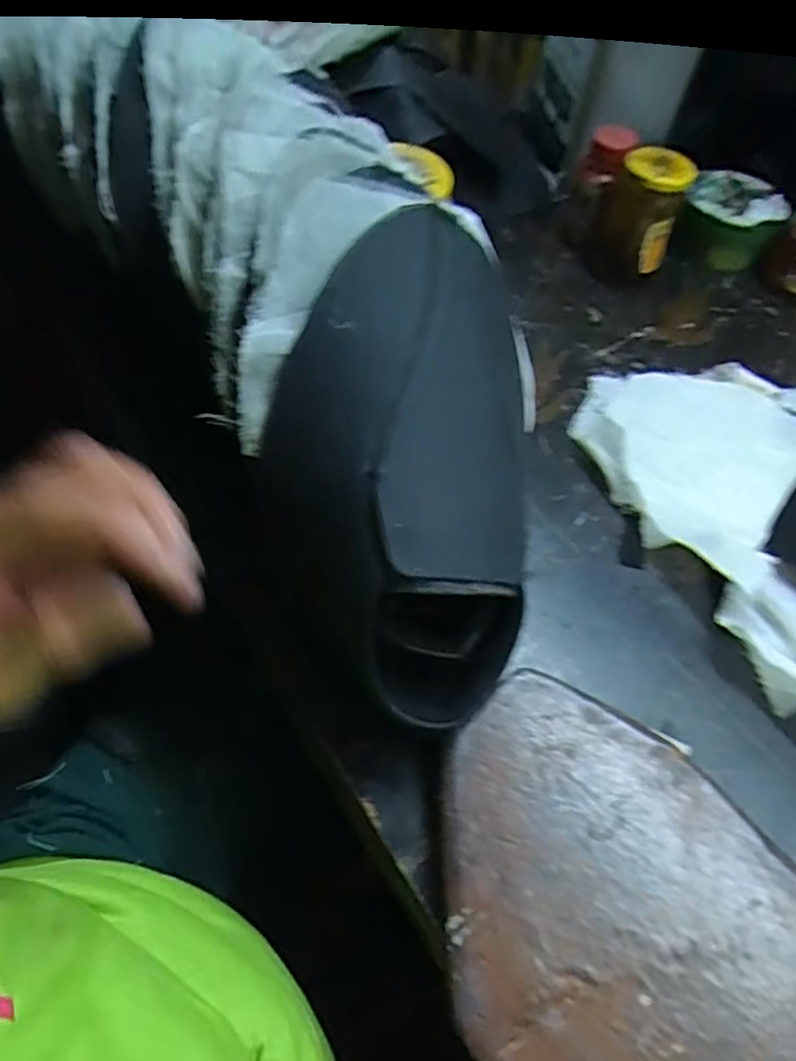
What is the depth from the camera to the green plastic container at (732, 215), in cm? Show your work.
Edge pixels: (686, 193), (783, 227)
Physical size across the line of sight ≈ 10.0 cm
Size in the image = sqrt((783 - 686)^2 + (227 - 193)^2) = 103 px
Focal length ≈ 630 px
Distance from the camera = focal length * physical size / size in the image = 630 * 10.0 / 103 = 61.2 cm
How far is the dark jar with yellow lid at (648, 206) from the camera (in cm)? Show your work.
Edge pixels: (664, 147), (610, 281)
Physical size across the line of sight ≈ 12.9 cm
Size in the image = sqrt((664 - 610)^2 + (281 - 147)^2) = 144 px
Distance from the camera = focal length * physical size / size in the image = 630 * 12.9 / 144 = 56.4 cm
